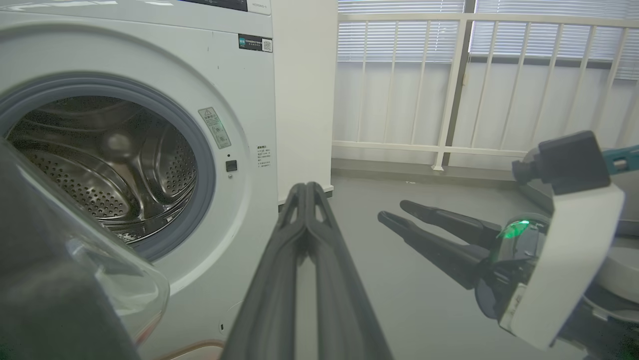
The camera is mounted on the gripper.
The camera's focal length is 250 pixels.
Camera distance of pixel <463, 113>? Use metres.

That's 1.66 m.

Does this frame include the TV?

No.

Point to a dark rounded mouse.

No dark rounded mouse in view, so I can't say.

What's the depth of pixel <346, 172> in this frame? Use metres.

Looks like 1.88 m.

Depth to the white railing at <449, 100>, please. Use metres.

Around 1.65 m.

